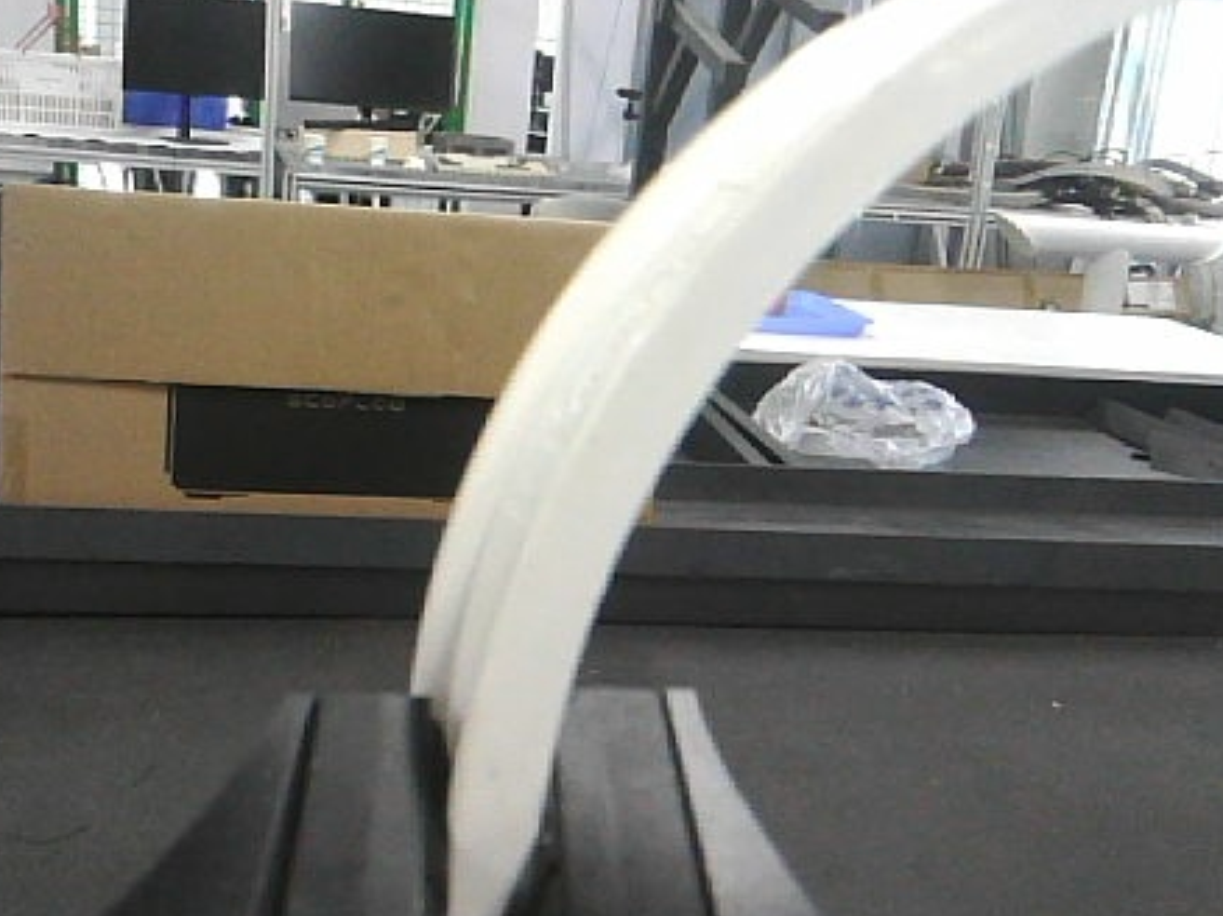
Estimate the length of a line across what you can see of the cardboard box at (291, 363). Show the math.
Real span ≈ 20.7 cm
Opposite edges: (282, 510), (302, 206)
Apparent span = sqrt((302 - 282)^2 + (510 - 206)^2) = 305 px
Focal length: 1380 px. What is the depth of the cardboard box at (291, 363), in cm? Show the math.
Distance = focal length * real span / apparent span = 1380 * 20.7 / 305 = 93.7 cm
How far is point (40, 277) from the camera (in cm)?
89.9
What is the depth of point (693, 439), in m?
1.57
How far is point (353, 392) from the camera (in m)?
0.94
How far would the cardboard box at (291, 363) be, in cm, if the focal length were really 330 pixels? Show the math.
Distance = focal length * real span / apparent span = 330 * 20.7 / 305 = 22.4 cm
